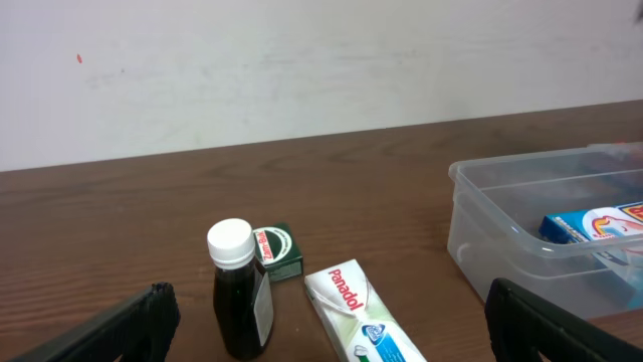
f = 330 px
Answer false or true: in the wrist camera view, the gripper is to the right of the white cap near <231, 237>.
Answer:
true
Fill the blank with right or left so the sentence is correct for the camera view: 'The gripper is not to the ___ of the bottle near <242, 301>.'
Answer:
left
